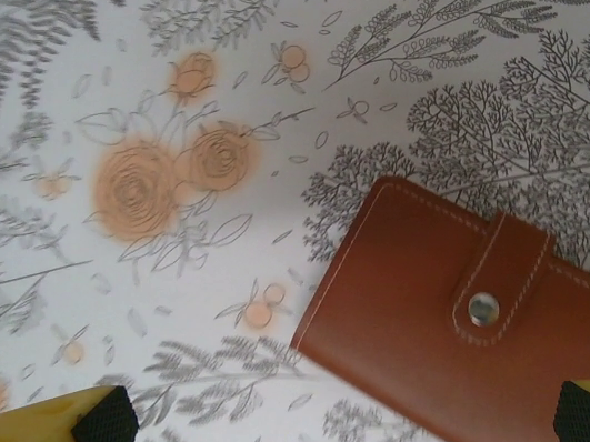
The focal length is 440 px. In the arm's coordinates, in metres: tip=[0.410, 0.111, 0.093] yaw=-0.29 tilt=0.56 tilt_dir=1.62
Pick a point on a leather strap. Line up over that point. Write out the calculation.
Leather strap: pixel (507, 265)
Spot straight below the gripper: (378, 355)
Offset right in the picture ≈ 0.042 m
Offset up in the picture ≈ 0.029 m
Picture right, in the arm's axes = (cos(yaw), sin(yaw)) = (cos(-0.29), sin(-0.29)) = (0.958, -0.286)
Picture up, in the arm's axes = (-sin(yaw), cos(yaw)) = (0.286, 0.958)
Move = offset right * picture right + offset up * picture up = 0.042 * (0.958, -0.286) + 0.029 * (0.286, 0.958) = (0.049, 0.016) m
Target = tip + move = (0.410, 0.111) + (0.049, 0.016) = (0.459, 0.127) m
Length of the move = sqrt(0.049^2 + 0.016^2) = 0.052 m
Lined up already (within 0.02 m)? 0.052 >= 0.02, so no
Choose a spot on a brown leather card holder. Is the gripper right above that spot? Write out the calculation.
Brown leather card holder: pixel (447, 311)
Spot straight below the gripper: (378, 355)
Offset right in the picture ≈ 0.024 m
Offset up in the picture ≈ 0.014 m
Picture right, in the arm's axes = (cos(yaw), sin(yaw)) = (cos(-0.29), sin(-0.29)) = (0.958, -0.286)
Picture up, in the arm's axes = (-sin(yaw), cos(yaw)) = (0.286, 0.958)
Move = offset right * picture right + offset up * picture up = 0.024 * (0.958, -0.286) + 0.014 * (0.286, 0.958) = (0.027, 0.007) m
Target = tip + move = (0.410, 0.111) + (0.027, 0.007) = (0.437, 0.118) m
Length of the move = sqrt(0.027^2 + 0.007^2) = 0.028 m
Lined up (within 0.02 m)? 0.028 >= 0.02, so no
